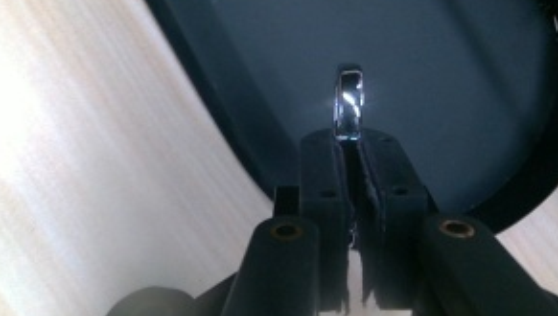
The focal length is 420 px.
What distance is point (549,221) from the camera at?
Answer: 19.1 centimeters or so.
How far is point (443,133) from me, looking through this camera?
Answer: That's 18.4 centimeters.
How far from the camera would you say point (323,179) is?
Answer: 8.5 centimeters from the camera.
